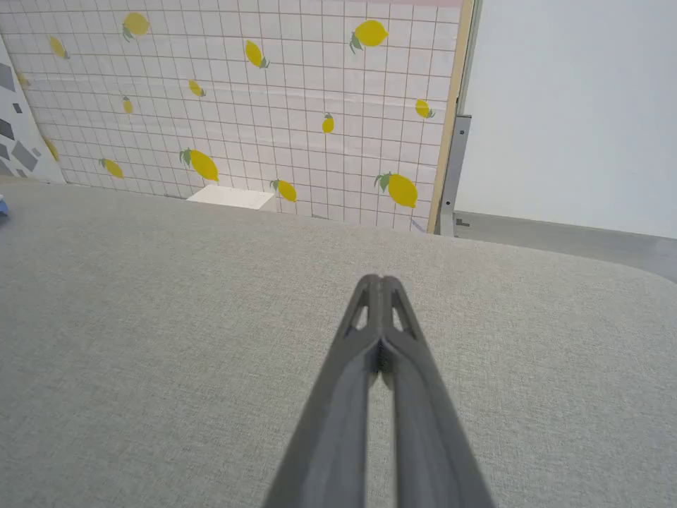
Question: Range to the spot at 514,221 in inches? Leave out the unit.
Answer: 41.4

Question: how far the spot at 419,140 from the spot at 483,208
(in inches) Leave out the unit.
Answer: 14.5

Question: Find the distance between the spot at 419,140 and the camera. (in inches) Leave out the unit.
Answer: 32.8

Question: i need the depth for the spot at 483,208
(in inches) Leave out the unit.
Answer: 41.8

Question: Tell me the distance between the camera and the spot at 236,239. (in inches) Leave out the unit.
Answer: 16.2

Question: Looking at this photo, what's the depth of the spot at 263,187 in inches? Leave out the unit.
Answer: 40.9

Question: how far the spot at 539,180 from the spot at 236,239
(in inches) Leave out the unit.
Answer: 36.0

